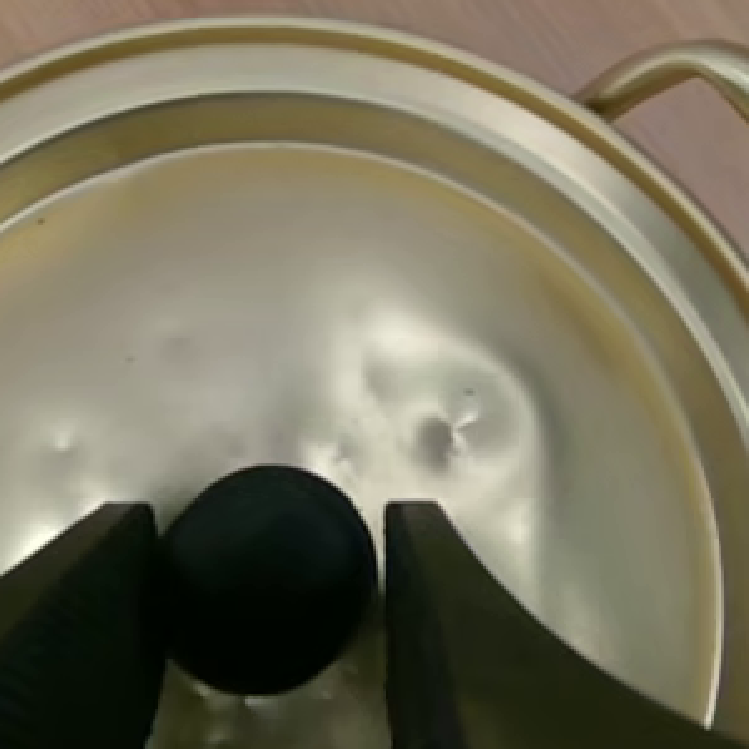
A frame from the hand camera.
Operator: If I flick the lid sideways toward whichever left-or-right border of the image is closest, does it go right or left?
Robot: Left.
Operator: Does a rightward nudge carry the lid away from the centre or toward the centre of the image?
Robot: Toward the centre.
